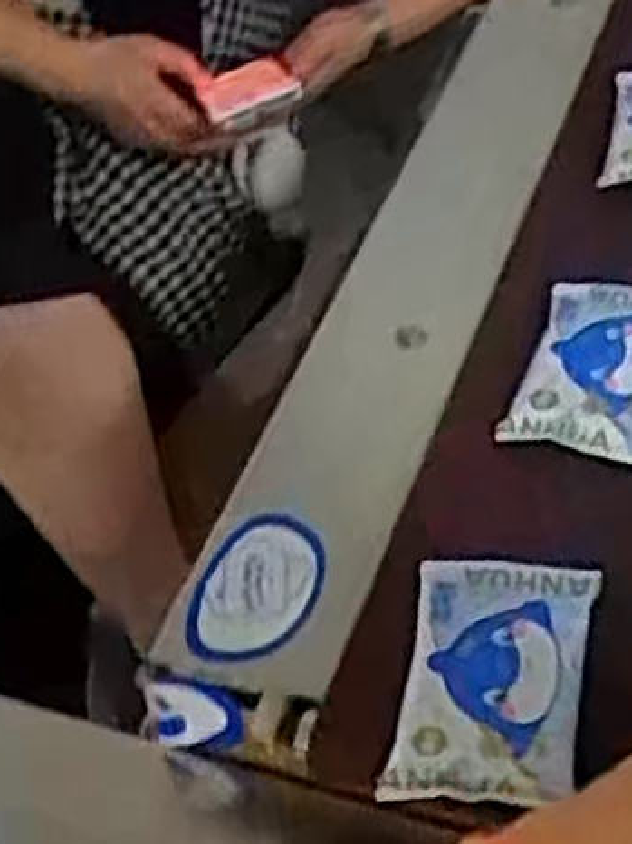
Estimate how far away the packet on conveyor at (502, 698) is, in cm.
66.5
